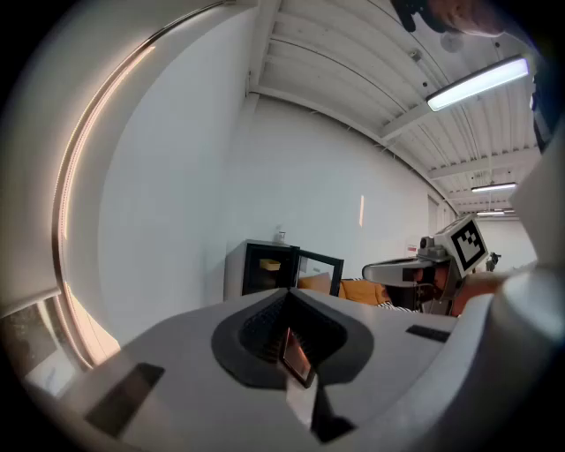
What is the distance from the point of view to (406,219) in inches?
75.93

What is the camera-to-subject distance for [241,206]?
4.022 ft

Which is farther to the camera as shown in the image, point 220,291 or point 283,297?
point 220,291

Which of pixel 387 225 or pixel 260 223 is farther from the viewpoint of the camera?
pixel 387 225

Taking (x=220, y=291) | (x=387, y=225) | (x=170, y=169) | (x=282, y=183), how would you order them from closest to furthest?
(x=170, y=169)
(x=220, y=291)
(x=282, y=183)
(x=387, y=225)

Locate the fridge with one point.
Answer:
[266, 269]

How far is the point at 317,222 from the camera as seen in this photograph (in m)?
1.435

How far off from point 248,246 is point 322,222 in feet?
2.937

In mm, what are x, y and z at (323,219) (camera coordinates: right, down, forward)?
(432, -59, 1455)

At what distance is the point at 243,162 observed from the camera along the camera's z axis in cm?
122.8

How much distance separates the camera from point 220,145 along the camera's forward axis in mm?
902

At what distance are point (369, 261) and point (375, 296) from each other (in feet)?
1.563

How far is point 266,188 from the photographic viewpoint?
129.0 centimetres

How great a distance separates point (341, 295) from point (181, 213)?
162.2 cm

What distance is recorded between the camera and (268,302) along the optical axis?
0.282ft

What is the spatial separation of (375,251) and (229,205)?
197.3cm

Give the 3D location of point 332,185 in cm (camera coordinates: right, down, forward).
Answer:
(56.1, -46.0, 149.2)

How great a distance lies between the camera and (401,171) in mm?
1926
